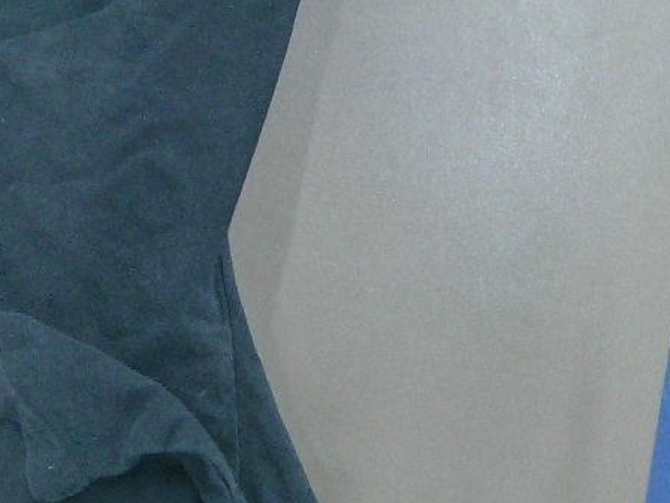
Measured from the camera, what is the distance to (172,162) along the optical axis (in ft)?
0.948

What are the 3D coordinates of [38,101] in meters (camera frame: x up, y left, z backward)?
(0.064, 0.126, -0.295)

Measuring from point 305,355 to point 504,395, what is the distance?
0.263ft

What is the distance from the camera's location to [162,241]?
0.283m

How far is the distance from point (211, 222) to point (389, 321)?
3.27 inches

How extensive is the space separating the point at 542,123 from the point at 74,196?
19.8cm

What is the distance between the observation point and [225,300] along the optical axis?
0.914 feet

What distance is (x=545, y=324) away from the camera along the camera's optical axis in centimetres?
27.8

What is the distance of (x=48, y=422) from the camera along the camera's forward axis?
0.266 metres

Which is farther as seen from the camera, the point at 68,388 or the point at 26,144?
the point at 26,144

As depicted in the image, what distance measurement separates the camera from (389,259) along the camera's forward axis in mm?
283

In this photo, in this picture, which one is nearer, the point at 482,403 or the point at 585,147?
the point at 482,403

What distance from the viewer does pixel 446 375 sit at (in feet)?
0.898

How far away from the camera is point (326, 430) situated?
270 mm

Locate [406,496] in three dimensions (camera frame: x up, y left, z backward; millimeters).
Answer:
(-95, -28, -264)

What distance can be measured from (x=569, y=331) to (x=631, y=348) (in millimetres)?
25

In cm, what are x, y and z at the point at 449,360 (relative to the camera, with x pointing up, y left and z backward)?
(-4.3, -4.6, -27.5)

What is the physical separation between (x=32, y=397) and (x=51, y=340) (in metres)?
0.023

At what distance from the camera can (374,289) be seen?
11.05 inches

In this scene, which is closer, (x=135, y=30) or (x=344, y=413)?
(x=344, y=413)

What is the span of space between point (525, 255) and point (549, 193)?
0.092 ft
